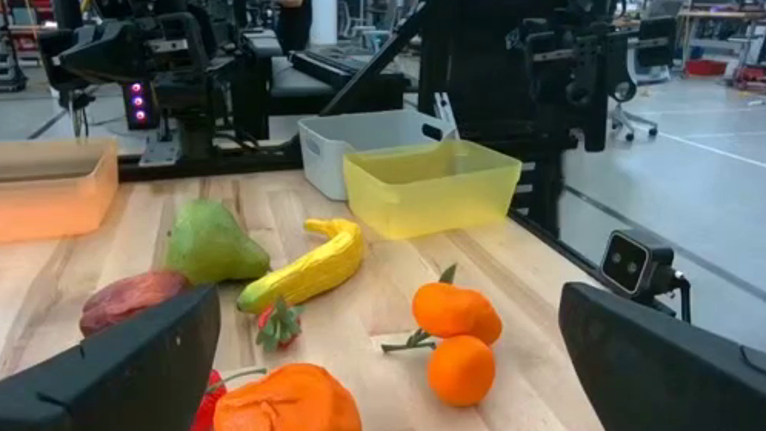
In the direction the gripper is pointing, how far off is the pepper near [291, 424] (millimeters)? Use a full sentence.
Along the gripper's pointing direction, the pepper near [291, 424] lies ahead of the fingertips by 88 mm.
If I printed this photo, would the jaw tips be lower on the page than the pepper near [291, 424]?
No.
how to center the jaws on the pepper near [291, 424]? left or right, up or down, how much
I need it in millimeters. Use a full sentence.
The gripper is lined up with the pepper near [291, 424] once it moves 37 mm to the left and 116 mm down.
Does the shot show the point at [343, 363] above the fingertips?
No.
